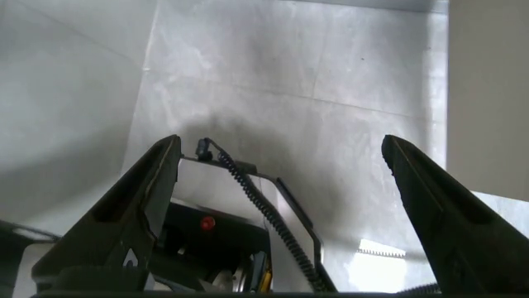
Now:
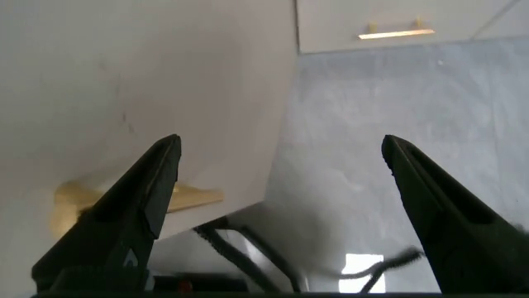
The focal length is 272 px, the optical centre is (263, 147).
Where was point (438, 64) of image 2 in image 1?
out of view
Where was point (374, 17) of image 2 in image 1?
out of view
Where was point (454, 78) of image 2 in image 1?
out of view
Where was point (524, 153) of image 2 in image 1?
out of view
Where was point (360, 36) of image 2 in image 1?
out of view
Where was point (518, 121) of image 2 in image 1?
out of view
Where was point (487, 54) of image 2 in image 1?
out of view
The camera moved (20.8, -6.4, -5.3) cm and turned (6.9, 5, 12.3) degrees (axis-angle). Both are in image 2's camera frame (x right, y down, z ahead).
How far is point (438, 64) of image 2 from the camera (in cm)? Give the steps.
Same point in image 1: out of view, so can't triangulate
Depth ≈ 77.4 cm
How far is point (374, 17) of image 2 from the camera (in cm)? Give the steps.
Same point in image 1: out of view, so can't triangulate
Depth ≈ 59.3 cm
